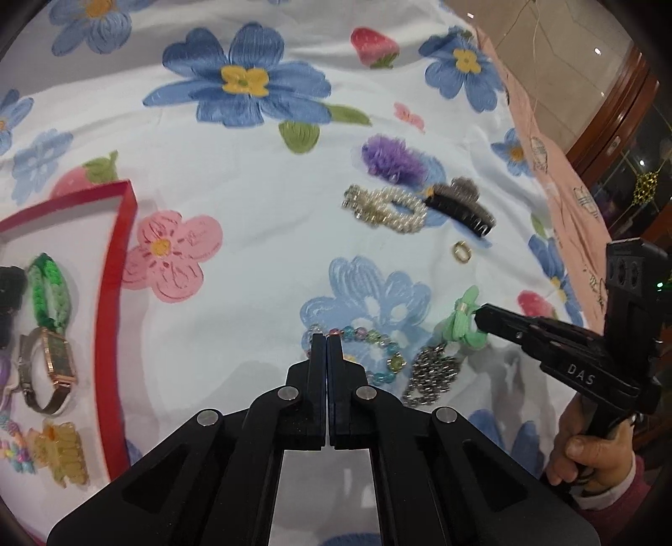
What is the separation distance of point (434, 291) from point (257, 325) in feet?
0.487

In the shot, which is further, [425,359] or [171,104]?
[171,104]

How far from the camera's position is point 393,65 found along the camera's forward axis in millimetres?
397

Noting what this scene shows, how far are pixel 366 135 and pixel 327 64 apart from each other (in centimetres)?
20.4

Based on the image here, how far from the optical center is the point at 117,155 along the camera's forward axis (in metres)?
0.173

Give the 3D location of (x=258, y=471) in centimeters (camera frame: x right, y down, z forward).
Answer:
(-1.5, 4.6, 4.6)

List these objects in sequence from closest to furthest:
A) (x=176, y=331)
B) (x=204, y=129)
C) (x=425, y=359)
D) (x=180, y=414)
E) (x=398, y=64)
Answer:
1. (x=180, y=414)
2. (x=176, y=331)
3. (x=425, y=359)
4. (x=204, y=129)
5. (x=398, y=64)

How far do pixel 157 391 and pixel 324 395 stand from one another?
0.104 metres

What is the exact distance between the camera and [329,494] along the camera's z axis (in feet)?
0.348

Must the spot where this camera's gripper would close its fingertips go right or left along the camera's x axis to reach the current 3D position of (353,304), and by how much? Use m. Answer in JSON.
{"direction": "right", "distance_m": 0.021}

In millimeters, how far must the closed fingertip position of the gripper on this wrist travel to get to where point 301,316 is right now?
38

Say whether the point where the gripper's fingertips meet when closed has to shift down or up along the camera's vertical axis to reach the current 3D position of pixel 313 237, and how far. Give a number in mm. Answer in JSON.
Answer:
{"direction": "up", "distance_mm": 65}

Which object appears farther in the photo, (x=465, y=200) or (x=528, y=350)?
(x=465, y=200)

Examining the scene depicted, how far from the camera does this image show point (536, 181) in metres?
0.410

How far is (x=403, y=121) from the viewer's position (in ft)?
1.317

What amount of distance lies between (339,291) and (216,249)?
9.2 cm

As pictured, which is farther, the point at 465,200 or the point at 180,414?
the point at 465,200

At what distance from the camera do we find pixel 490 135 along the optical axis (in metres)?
0.447

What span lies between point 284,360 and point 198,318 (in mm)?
59

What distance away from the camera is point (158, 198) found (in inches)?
6.88

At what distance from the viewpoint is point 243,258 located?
0.569ft

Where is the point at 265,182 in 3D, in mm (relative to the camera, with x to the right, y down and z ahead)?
(-51, -82, 213)

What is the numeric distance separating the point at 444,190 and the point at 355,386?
0.257 meters

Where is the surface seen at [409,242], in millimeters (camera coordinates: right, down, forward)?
(79, -31, 228)

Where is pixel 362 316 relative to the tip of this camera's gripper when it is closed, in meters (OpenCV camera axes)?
(0.027, -0.007, 0.047)

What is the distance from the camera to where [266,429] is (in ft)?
0.200

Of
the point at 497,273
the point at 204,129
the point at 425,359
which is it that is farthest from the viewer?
the point at 497,273
